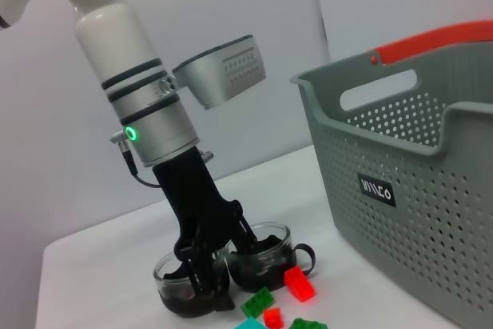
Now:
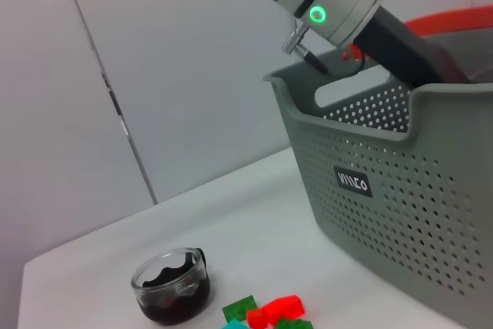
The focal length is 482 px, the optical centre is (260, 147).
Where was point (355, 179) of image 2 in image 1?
[379, 188]
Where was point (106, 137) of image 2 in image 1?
hidden
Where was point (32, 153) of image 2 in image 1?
[58, 139]
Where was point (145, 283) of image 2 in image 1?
[165, 275]
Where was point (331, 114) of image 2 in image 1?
[355, 118]
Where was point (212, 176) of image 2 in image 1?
[232, 171]
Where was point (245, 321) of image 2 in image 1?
[262, 320]
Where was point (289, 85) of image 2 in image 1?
[316, 88]
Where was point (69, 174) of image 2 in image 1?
[92, 161]
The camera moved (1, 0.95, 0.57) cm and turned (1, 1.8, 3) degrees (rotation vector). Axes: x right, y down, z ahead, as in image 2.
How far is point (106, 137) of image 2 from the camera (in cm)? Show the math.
Match in image 1: hidden, so can't triangulate
Depth by eye ≈ 85.7 cm
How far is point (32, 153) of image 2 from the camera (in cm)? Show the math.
Match in image 1: (58, 139)
Lens distortion: small
Corrected for the turn = (58, 139) rotated by (-1, -1.8, -3) degrees = (40, 158)
Shift in x = 40 - 32 = 8 px, too small to triangulate
Depth by eye ≈ 81.9 cm
